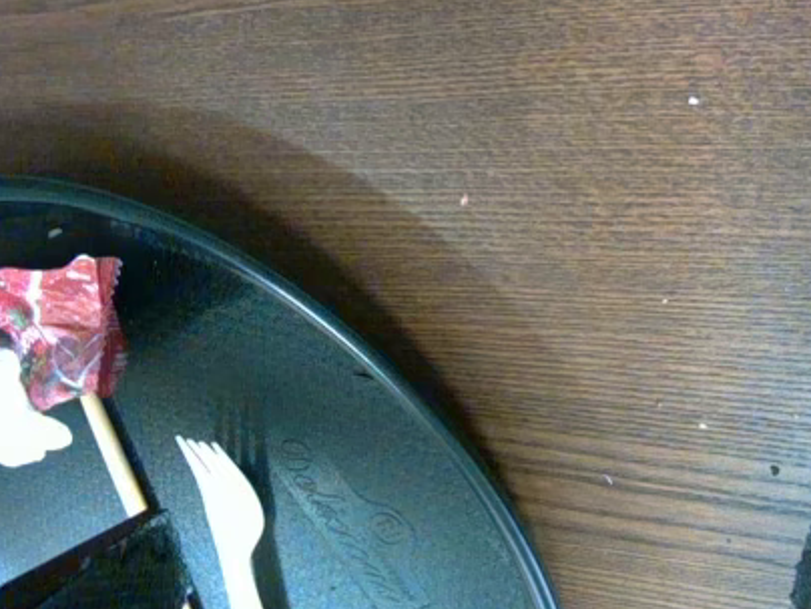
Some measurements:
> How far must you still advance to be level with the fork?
12.4 centimetres
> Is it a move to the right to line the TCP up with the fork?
Nope
